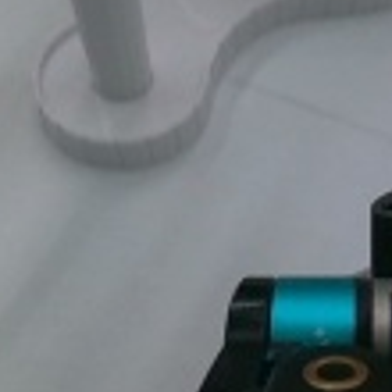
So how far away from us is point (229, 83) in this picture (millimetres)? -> 289 millimetres
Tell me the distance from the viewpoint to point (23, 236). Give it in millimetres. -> 260 millimetres
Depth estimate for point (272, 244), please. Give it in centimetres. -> 25.4 centimetres
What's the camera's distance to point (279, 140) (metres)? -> 0.275 metres
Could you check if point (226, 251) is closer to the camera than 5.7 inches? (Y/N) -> N
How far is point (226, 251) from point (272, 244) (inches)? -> 0.6 inches
